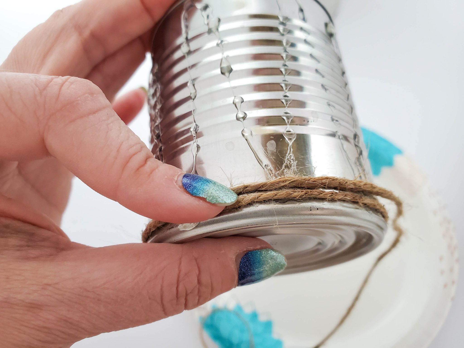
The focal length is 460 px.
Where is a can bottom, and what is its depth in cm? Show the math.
Location: (293, 231)
Edge pixels: (158, 231), (384, 233)
Apparent span = sqrt((384 - 158)**2 + (233 - 231)**2) = 226 px
True span ~ 7.2 cm
Depth = focal length * true span / apparent span = 460 * 7.2 / 226 = 14.7 cm
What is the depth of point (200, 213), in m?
0.126
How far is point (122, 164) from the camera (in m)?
0.123
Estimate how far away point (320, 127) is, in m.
0.146
